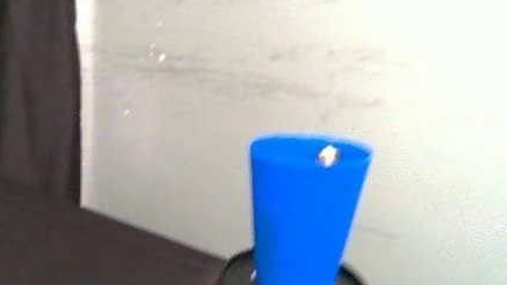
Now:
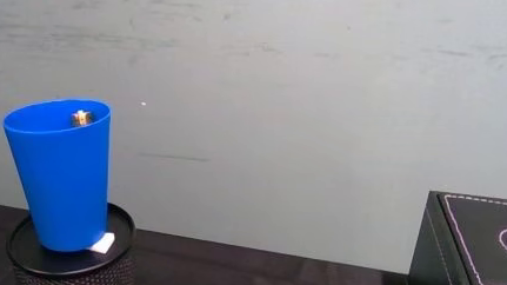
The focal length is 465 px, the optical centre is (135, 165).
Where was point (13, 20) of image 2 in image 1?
[205, 65]
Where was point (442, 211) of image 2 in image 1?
out of view
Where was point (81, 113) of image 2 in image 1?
[330, 149]
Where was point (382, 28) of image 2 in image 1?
out of view
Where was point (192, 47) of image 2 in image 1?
[399, 111]
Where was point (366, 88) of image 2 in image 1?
out of view
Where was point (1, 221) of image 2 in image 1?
[177, 257]
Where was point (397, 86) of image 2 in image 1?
out of view
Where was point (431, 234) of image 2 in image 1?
out of view
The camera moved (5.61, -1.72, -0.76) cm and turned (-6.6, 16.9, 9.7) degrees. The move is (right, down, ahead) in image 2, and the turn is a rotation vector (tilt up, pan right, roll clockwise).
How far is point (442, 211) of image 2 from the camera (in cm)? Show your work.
Match in image 1: out of view, so can't triangulate
Depth ≈ 32.3 cm
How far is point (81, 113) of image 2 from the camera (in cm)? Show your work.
Match in image 1: (330, 149)
Lens distortion: small
Without the rotation = (330, 149) rotated by (6.6, -16.9, -9.7) degrees = (175, 78)
Disparity in x = 175 − 81 = 94 px
Pixels from centre = 175 − 135 = 40 px
Depth = (focal length × move right − pixels from centre × move ahead) / disparity = (465 × 5.61 − 40 × (-0.76)) / 94 = (2608.65 − (-30.4)) / 94 = 2639.05 / 94 = 28.1 cm
